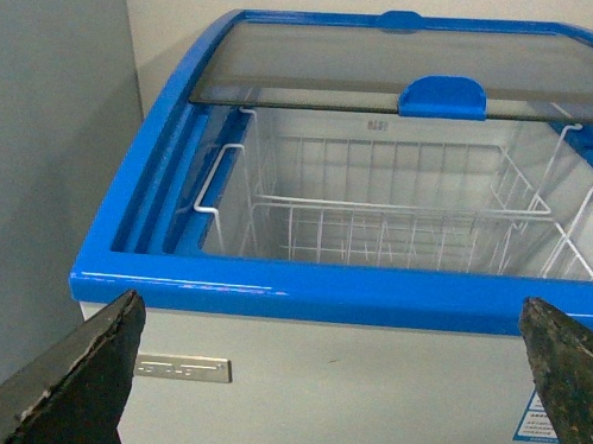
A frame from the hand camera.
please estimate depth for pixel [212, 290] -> 10.6 in
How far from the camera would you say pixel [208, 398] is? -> 12.9 in
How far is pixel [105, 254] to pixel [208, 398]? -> 4.8 in
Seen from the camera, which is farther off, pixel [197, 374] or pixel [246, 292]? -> Pixel [197, 374]
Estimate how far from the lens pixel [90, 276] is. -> 10.8 in
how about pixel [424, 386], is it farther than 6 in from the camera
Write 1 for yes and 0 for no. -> 1
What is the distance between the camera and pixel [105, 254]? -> 11.3 in
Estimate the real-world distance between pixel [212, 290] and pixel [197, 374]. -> 3.2 in
